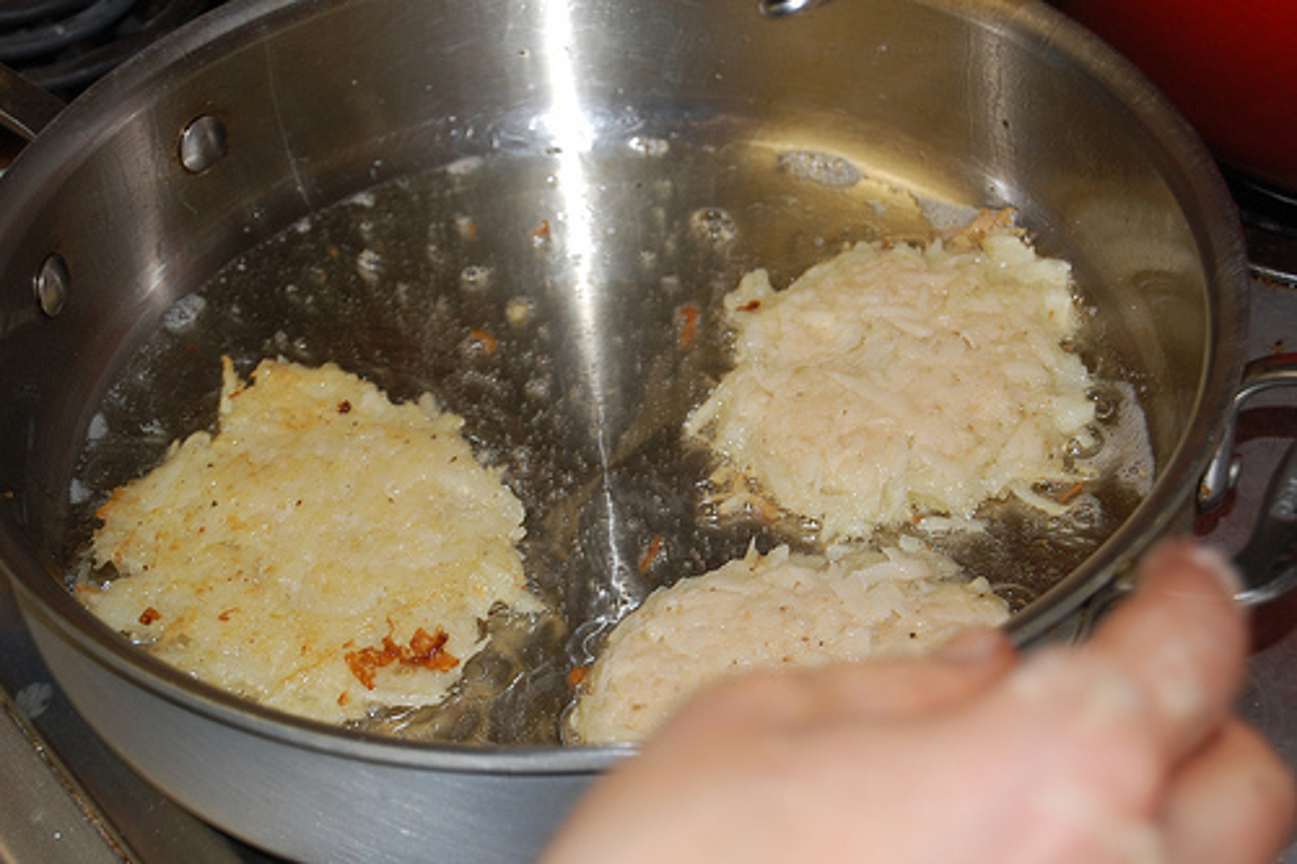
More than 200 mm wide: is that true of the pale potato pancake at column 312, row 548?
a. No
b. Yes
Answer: a
